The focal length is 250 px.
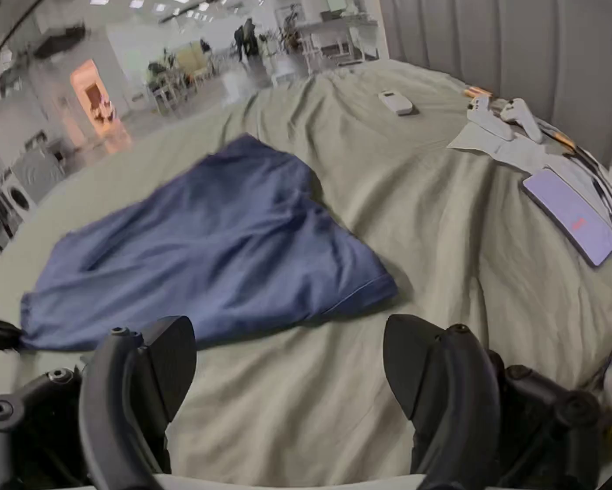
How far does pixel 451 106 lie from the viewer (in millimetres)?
394

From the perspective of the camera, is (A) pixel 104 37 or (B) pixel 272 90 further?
(A) pixel 104 37

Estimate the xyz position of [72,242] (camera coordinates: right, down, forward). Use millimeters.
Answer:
(-536, 17, 404)

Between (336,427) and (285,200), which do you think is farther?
(285,200)

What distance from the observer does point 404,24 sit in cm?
57.6

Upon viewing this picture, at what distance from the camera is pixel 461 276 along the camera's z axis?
20.3 cm

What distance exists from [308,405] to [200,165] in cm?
38.9

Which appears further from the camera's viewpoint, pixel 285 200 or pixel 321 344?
pixel 285 200

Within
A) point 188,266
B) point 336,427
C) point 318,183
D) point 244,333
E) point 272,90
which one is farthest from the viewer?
point 272,90

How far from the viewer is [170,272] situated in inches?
11.24

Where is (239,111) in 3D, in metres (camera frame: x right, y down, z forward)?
(-0.195, -0.388, 0.639)

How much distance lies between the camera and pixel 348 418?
6.22 inches

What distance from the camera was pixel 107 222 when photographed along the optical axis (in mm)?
412

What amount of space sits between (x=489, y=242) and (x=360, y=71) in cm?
69.3

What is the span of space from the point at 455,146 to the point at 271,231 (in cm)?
30.0

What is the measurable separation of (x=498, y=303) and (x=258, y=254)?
0.802 ft

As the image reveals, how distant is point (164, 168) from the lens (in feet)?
1.668

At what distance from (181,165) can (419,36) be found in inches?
32.32

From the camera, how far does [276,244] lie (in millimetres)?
264

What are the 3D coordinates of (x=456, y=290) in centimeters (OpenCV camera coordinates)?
(13.4, 4.5, 19.7)

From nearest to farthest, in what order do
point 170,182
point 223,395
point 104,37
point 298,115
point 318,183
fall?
1. point 223,395
2. point 318,183
3. point 170,182
4. point 298,115
5. point 104,37

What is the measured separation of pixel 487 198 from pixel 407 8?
0.751 meters

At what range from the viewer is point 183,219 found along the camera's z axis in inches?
13.75
